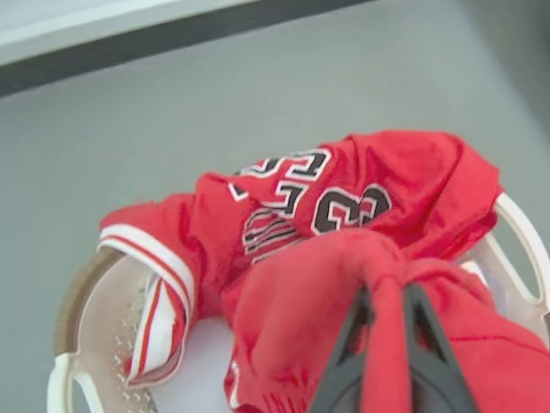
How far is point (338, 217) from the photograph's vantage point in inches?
13.59

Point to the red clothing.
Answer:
(524, 386)

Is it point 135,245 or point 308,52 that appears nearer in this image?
point 135,245

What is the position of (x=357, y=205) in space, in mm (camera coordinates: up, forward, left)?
(1, 337, -64)

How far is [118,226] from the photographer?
304 millimetres

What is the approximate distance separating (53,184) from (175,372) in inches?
10.56

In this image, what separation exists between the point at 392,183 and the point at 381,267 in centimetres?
24.4

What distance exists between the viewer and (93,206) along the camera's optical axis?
488 mm

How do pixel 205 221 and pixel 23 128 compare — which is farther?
pixel 23 128

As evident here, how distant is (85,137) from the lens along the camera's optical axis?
52.1 cm

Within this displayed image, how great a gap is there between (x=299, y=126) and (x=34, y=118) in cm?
27.8

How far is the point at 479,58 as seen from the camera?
546 mm

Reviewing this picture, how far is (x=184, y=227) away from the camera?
11.78 inches

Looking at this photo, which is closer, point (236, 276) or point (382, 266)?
point (382, 266)

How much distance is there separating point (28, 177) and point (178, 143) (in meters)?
0.149

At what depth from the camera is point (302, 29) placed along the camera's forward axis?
0.572 m

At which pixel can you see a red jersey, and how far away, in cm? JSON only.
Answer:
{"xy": [381, 181], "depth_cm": 32.9}

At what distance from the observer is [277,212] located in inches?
12.60

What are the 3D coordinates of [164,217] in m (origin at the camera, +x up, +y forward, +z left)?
(-0.008, 0.300, 0.068)

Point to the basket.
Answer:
[79,395]
